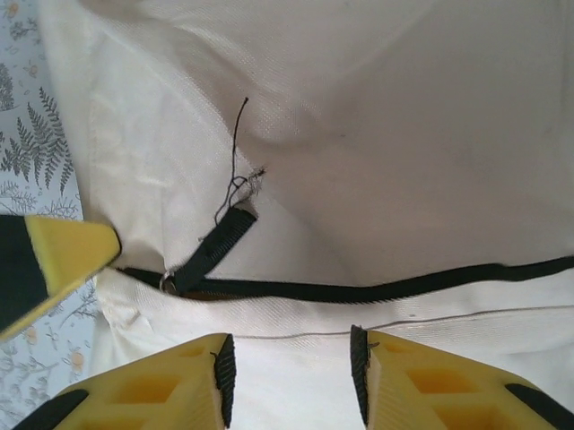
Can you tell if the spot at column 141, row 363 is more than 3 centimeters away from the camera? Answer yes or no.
Yes
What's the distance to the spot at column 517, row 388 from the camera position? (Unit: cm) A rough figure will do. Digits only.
6
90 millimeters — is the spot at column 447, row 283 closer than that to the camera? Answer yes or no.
No
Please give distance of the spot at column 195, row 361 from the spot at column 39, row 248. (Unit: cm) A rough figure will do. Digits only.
11
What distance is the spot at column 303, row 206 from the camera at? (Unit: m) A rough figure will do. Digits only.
0.18
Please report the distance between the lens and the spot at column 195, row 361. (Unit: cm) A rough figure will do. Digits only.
7
